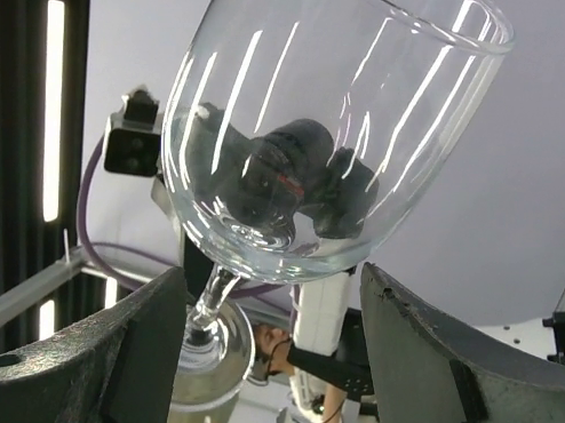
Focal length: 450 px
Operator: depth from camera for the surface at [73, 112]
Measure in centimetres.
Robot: Looks like 250.7 cm.
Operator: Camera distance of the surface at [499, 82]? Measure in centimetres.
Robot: Roughly 68.3 cm from the viewpoint.
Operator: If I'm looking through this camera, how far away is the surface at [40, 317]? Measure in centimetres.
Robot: Roughly 268.6 cm from the viewpoint.
